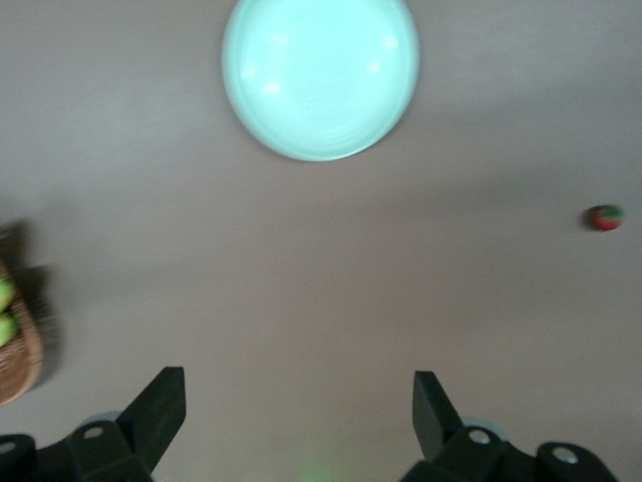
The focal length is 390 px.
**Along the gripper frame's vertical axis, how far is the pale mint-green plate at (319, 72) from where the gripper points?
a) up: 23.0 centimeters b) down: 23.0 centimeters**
a

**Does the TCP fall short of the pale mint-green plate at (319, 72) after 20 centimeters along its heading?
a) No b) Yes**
b

